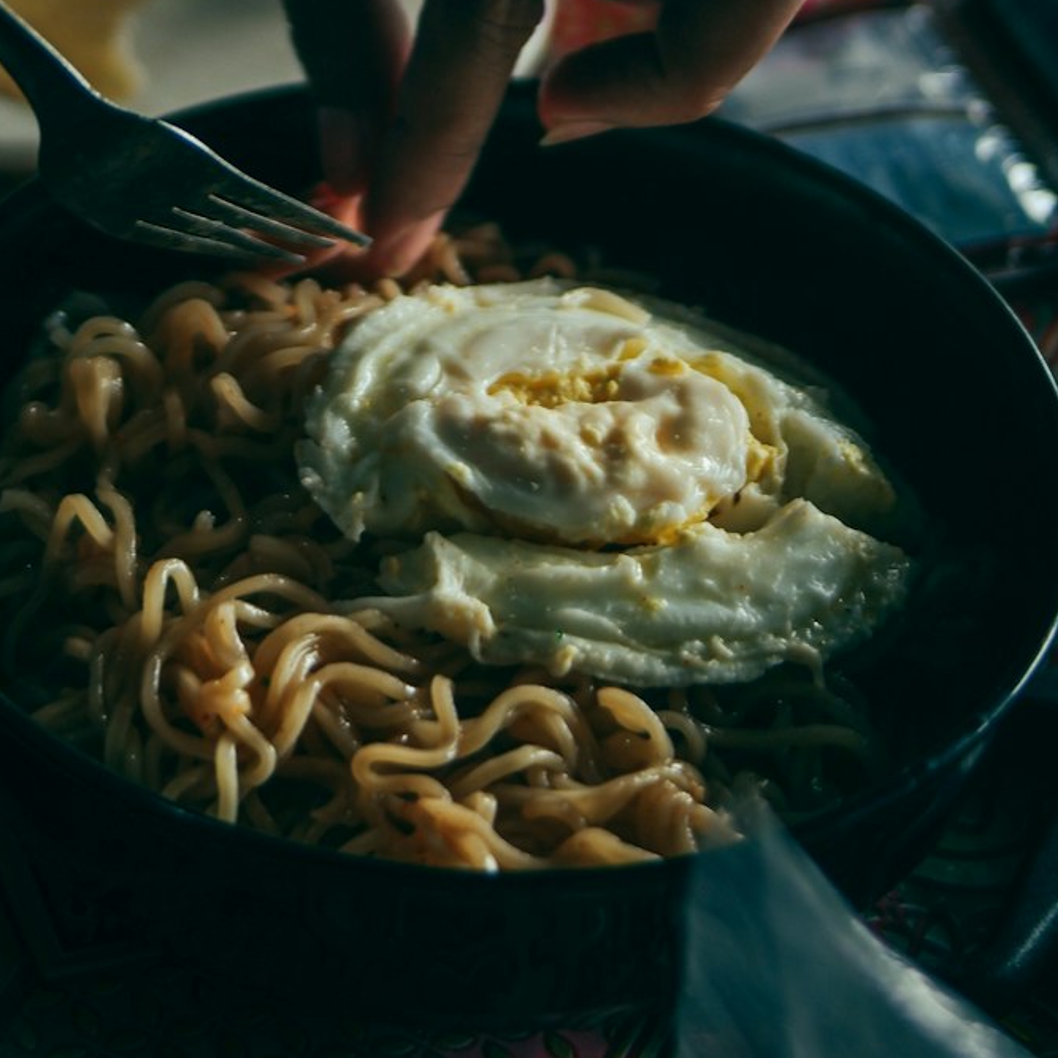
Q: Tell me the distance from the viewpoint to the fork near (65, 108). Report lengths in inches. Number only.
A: 15.4
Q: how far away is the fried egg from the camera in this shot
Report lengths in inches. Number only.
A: 14.8
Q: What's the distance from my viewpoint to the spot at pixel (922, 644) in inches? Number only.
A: 15.3
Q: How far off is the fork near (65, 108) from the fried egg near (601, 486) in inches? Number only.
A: 4.0
